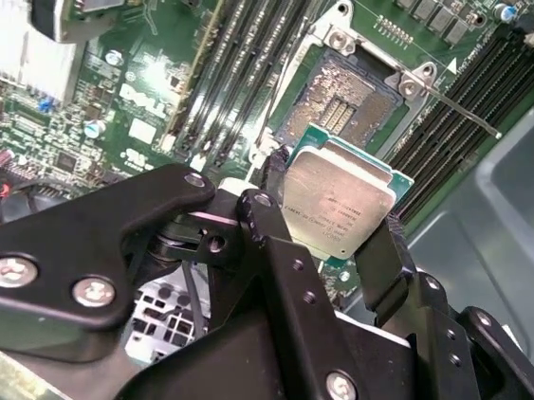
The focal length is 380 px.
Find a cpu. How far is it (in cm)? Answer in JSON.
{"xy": [337, 203], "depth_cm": 14.4}
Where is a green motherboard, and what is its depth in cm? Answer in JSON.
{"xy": [57, 161], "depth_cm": 23.7}
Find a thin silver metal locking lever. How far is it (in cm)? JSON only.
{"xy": [465, 113], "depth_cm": 21.1}
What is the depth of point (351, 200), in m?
0.144
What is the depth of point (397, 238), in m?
0.141
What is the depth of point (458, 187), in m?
0.241
